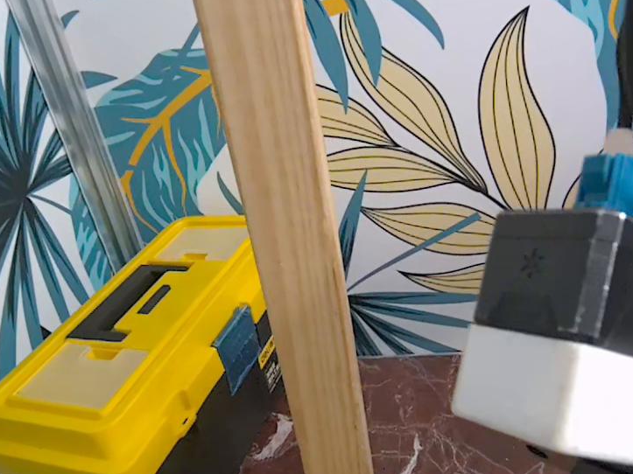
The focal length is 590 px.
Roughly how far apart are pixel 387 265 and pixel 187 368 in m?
0.317

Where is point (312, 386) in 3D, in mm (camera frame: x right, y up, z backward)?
(-3, -89, -363)

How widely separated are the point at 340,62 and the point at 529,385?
54.8 cm

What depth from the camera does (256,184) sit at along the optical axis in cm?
30.5

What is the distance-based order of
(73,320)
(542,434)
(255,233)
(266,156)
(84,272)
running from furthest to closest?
1. (84,272)
2. (73,320)
3. (255,233)
4. (266,156)
5. (542,434)

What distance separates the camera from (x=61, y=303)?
660mm

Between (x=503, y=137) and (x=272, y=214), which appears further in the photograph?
(x=503, y=137)

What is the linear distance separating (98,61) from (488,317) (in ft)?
2.125

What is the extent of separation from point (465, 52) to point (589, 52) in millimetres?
115

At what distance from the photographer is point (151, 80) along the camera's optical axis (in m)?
0.679

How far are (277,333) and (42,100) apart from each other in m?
0.476

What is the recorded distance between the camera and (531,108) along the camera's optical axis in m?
0.620

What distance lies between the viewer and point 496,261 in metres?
0.135

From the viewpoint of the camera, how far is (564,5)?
1.892ft

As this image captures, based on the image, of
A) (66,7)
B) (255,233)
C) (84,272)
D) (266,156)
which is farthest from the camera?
(84,272)

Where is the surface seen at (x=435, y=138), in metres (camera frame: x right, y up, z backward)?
(0.127, 0.095, -0.650)

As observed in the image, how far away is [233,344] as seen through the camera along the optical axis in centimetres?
54.3

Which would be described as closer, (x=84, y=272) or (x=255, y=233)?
(x=255, y=233)

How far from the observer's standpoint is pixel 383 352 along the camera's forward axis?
2.610ft

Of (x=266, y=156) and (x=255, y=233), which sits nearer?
(x=266, y=156)

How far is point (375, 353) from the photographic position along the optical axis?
2.620 ft

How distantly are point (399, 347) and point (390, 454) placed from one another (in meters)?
0.219

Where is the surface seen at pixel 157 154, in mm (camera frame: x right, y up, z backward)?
(-191, 89, -715)
